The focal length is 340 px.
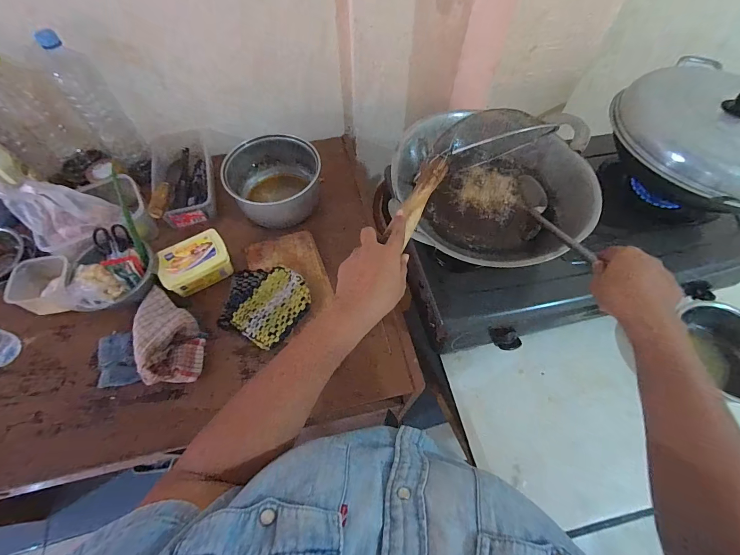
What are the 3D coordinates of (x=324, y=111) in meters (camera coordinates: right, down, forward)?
(-0.118, -0.427, 0.879)

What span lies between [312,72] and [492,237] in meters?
0.574

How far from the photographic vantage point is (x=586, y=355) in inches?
26.57

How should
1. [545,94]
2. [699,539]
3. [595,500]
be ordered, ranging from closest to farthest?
[699,539] < [595,500] < [545,94]

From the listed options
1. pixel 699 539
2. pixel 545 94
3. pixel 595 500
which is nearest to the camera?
pixel 699 539

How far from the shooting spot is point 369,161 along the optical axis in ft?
3.344

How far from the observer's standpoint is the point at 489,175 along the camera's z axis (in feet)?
2.199

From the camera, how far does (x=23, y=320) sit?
660 mm

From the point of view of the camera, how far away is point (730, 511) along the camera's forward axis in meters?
0.261

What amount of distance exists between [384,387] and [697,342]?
0.715 meters

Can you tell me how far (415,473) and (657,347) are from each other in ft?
0.823

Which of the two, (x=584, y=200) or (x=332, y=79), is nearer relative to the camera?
(x=584, y=200)

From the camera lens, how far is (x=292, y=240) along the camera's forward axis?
740 millimetres

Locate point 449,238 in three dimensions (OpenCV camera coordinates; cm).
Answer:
(14.2, -7.0, 60.6)

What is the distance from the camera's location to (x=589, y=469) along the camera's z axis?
614 millimetres

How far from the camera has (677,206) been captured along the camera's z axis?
723mm

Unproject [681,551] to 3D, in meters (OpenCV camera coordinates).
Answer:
(0.254, 0.223, 0.278)

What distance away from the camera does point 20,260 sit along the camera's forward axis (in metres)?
0.670

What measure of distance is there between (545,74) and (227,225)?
0.775 metres

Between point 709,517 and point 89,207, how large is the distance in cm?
94.3

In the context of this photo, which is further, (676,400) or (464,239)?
(464,239)

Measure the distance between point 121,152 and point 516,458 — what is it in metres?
1.092

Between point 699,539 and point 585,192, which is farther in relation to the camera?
point 585,192
